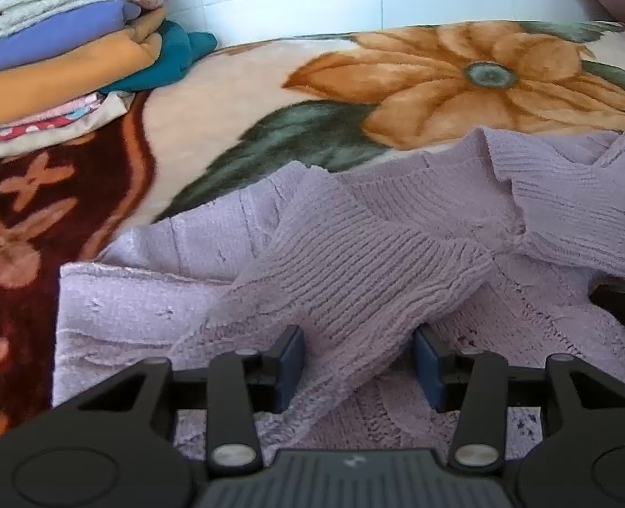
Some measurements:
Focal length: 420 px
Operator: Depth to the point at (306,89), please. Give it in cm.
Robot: Depth: 46.2 cm.
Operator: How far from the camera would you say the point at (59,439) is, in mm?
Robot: Somewhere near 60 mm.
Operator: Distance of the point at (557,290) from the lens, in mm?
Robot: I'd estimate 165 mm.
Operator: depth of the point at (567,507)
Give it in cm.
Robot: Roughly 4.3 cm from the viewpoint.
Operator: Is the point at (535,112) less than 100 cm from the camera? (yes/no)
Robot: yes
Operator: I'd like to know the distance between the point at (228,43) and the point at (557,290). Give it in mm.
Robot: Roughly 685 mm in a straight line.
